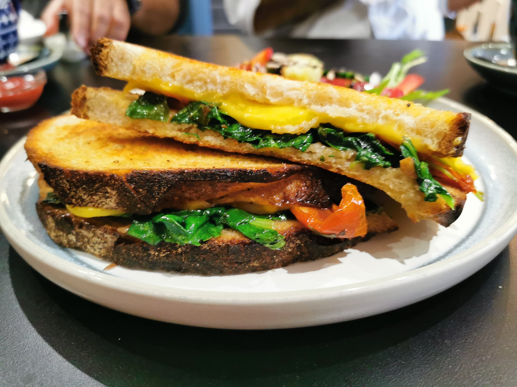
depth of the roasted tomato piece at (x=337, y=216) (mm) ... 166
the cheese oozing from sandwich at (x=275, y=114) distance to camera (mm) ... 176
measured depth of the surface at (x=221, y=77) (mm) ... 178
the green leafy filling at (x=302, y=142) camera depth (mm) ... 173
the sandwich at (x=289, y=125) camera depth (mm) ... 174
the surface at (x=111, y=296) distance from lens (mm) ... 141
the surface at (x=206, y=176) camera range (mm) ... 166
